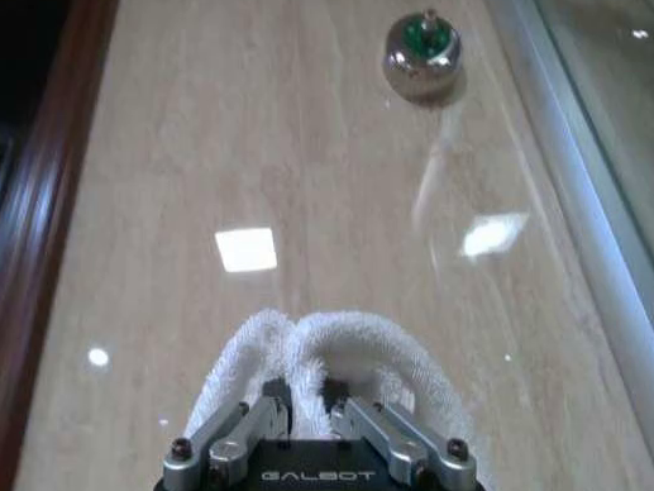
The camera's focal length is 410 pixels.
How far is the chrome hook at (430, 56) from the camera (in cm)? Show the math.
Real span ≈ 7.6 cm
Edges: (383, 56), (461, 56)
Span in the image = 461 - 383 = 78 px
Depth = focal length × real span / span in the image = 410 × 7.6 / 78 = 39.9 cm
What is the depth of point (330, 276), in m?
0.35
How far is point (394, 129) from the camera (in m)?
0.41
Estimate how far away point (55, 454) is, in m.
0.31
